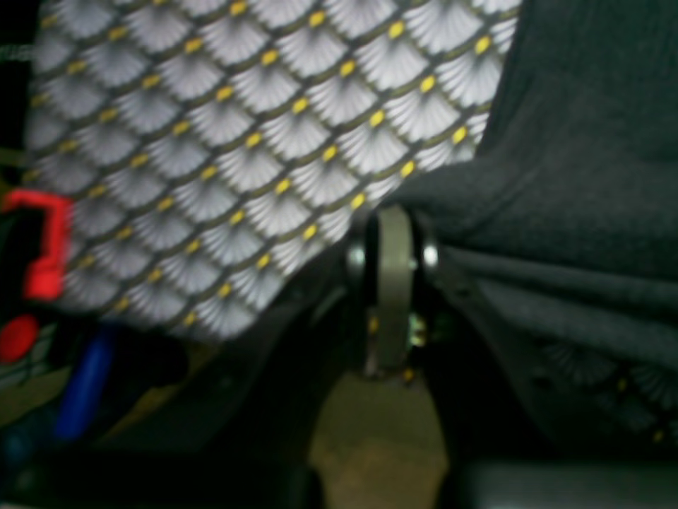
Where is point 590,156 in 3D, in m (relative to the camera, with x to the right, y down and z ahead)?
(0.106, -0.041, 0.151)

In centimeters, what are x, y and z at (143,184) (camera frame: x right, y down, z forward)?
(-9.9, -3.6, 20.9)

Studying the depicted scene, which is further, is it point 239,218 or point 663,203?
point 239,218

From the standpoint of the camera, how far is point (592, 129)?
0.15 m

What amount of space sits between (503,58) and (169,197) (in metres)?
0.17

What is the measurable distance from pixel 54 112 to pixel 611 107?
0.892ft

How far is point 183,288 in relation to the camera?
0.688 feet

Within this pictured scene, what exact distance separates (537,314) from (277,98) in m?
0.15

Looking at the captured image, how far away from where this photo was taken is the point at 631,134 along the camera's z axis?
0.495 ft

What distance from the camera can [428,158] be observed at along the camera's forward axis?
0.573 feet

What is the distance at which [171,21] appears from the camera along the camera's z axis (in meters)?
0.20

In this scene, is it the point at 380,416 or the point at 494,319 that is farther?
the point at 380,416

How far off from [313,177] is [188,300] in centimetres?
9.3

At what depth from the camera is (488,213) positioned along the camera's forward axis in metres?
0.15

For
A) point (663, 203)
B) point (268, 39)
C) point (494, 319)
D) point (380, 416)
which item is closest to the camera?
point (494, 319)

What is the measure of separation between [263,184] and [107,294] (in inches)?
4.20

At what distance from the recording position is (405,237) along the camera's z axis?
9.8 centimetres

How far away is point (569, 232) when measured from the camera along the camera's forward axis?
0.14 m

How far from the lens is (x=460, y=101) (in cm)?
16.9

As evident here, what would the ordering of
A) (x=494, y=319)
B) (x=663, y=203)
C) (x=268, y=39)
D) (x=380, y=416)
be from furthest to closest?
(x=380, y=416) → (x=268, y=39) → (x=663, y=203) → (x=494, y=319)

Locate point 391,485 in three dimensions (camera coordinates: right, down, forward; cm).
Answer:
(13.9, 60.3, 98.3)

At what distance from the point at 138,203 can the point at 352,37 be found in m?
0.14
